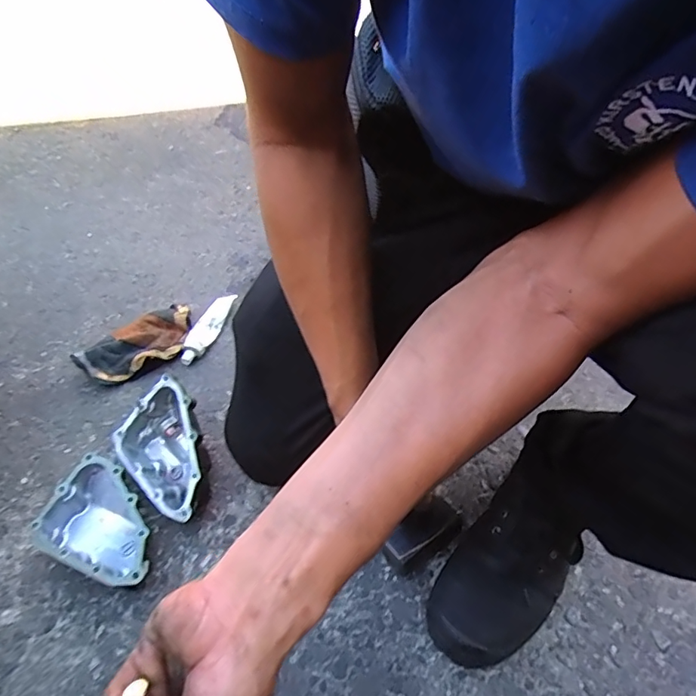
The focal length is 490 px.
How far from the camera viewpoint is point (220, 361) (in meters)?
0.75

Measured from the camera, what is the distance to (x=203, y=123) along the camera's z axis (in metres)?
1.17

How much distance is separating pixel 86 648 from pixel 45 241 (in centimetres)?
68.9

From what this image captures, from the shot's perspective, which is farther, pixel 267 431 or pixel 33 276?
pixel 33 276

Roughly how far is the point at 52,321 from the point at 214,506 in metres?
0.42

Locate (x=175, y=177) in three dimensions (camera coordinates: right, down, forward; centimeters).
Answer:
(-36.5, -36.2, 104.0)

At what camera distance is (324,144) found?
1.150 ft

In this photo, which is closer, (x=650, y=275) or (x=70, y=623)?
(x=650, y=275)

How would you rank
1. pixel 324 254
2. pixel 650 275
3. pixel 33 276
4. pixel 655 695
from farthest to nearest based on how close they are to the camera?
pixel 33 276, pixel 655 695, pixel 324 254, pixel 650 275

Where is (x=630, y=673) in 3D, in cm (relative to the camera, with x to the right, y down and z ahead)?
(28.8, 33.2, 50.2)

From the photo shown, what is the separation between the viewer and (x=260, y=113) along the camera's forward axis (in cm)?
32.7

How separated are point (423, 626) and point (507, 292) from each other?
41.2 cm

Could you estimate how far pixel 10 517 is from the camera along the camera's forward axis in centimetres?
60.4

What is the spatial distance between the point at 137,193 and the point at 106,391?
1.624 feet

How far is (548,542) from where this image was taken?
47.8cm

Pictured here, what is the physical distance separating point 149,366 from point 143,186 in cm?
50.0

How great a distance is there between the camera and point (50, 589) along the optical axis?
557mm

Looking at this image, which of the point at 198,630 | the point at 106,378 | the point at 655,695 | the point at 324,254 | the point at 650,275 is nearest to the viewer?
the point at 650,275

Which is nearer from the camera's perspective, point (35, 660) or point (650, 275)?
point (650, 275)

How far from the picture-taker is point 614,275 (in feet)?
0.78

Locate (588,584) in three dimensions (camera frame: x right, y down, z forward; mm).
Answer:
(271, 266, 554)

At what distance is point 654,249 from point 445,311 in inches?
4.62

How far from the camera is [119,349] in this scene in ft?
2.37
